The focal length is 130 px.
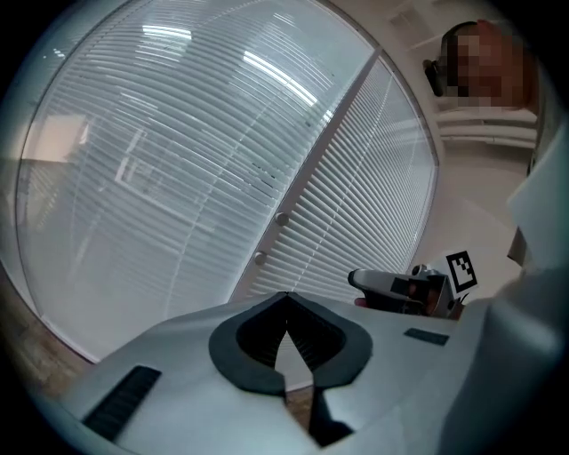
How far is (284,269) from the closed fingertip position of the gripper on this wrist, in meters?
0.29

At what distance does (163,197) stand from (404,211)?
1.03 metres

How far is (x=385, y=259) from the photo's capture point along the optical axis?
0.63 m

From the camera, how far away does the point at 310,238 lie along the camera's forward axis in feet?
1.33

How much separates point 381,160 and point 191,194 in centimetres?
68.5

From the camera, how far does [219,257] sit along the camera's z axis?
316 millimetres

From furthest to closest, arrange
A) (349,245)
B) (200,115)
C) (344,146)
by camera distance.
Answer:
(349,245)
(344,146)
(200,115)

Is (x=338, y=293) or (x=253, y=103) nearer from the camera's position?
(x=253, y=103)

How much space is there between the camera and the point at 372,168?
1.471 feet

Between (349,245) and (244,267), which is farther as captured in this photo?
(349,245)

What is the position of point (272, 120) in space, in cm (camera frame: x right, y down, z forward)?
(-3.3, -27.0, 28.7)

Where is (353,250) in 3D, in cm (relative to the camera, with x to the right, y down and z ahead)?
(27.3, 9.5, 50.2)

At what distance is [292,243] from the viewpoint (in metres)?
0.38

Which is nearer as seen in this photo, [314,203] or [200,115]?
[200,115]

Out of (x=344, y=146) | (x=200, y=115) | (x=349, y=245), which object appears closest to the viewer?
(x=200, y=115)

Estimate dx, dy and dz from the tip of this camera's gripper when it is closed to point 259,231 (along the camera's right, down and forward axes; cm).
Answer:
(-7.6, -4.1, 23.6)

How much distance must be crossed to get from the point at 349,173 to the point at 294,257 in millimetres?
332

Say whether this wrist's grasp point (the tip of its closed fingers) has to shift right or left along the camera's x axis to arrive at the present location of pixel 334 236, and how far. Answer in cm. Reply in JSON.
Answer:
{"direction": "right", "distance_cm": 16.1}

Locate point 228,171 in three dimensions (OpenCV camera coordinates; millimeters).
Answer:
(-133, -129, 285)

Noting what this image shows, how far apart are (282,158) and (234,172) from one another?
0.13 meters

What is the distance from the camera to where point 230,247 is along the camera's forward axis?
0.32 metres

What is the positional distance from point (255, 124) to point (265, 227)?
25.9 cm

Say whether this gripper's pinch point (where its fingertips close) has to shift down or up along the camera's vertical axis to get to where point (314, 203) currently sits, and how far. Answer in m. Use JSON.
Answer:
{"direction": "up", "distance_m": 0.119}

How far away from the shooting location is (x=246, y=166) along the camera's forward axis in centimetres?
29.8

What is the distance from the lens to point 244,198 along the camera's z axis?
0.32 metres

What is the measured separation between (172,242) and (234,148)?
0.27m

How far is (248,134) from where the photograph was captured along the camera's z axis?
0.910 ft
